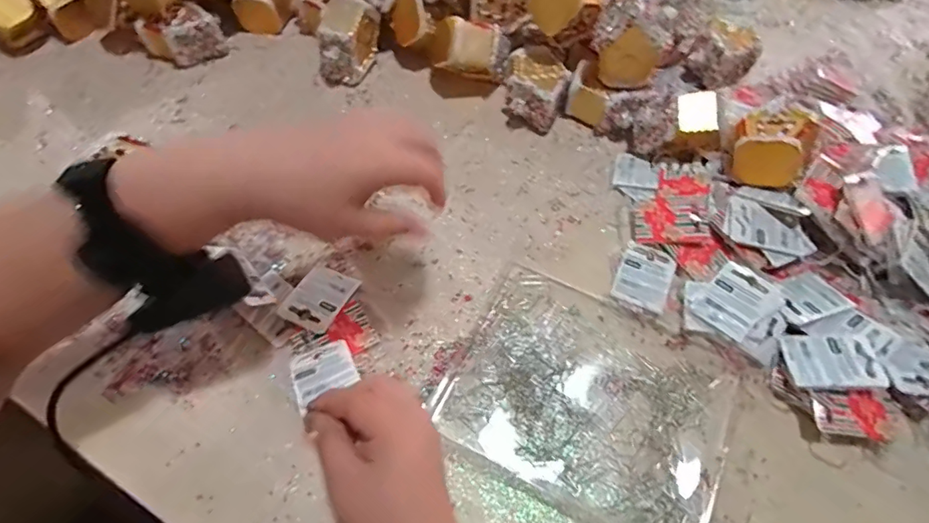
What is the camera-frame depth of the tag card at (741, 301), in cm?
39.3
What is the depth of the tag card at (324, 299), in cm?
40.9
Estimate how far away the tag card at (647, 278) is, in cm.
42.0
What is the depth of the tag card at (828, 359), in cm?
36.2
